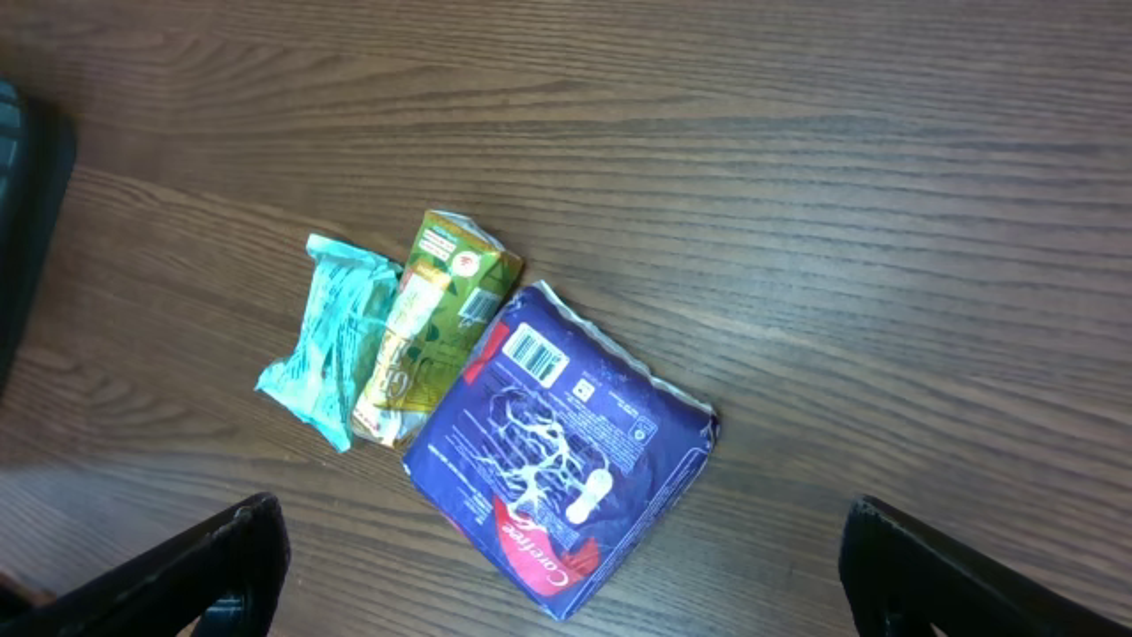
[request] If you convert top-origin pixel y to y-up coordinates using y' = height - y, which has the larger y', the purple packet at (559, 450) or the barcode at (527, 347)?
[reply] the barcode
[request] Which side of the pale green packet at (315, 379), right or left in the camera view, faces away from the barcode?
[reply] left
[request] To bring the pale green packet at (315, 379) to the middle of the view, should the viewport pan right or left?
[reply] left
